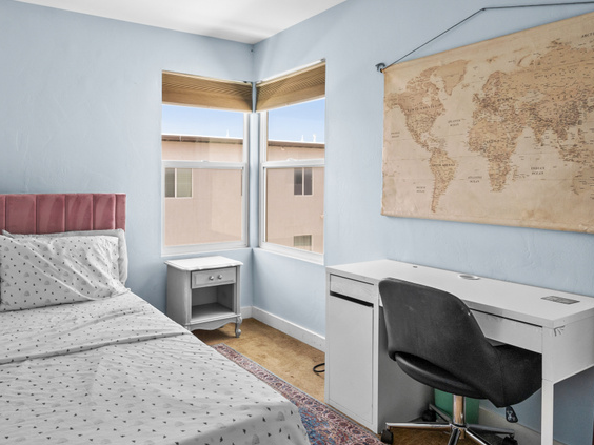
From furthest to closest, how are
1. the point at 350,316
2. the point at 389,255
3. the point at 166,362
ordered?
the point at 389,255, the point at 350,316, the point at 166,362

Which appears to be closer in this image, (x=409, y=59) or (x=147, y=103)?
(x=409, y=59)

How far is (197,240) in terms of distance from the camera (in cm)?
404

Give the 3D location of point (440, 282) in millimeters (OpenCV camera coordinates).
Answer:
(687, 289, 2523)

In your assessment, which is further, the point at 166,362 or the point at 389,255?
the point at 389,255

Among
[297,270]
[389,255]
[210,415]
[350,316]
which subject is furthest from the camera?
[297,270]

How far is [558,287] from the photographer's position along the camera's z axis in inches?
95.4

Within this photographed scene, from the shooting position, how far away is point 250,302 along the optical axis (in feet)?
14.1

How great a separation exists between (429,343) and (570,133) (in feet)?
3.71

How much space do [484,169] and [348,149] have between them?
999 mm

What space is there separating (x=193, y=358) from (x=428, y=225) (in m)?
1.65

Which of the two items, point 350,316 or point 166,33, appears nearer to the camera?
point 350,316

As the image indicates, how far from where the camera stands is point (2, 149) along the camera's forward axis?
9.14 ft

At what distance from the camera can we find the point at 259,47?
4.09 meters

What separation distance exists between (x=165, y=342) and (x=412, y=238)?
1.65m

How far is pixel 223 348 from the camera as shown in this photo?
11.5 ft

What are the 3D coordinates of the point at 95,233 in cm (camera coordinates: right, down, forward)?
(-145, 8, 304)

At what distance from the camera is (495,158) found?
254 centimetres

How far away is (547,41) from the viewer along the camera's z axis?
7.67 feet

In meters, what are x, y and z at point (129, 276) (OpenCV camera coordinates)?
(-1.37, 0.44, 3.51)

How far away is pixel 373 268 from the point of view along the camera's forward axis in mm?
2791

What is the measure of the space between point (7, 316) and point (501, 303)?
2.38 m

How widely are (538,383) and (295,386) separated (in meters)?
1.34
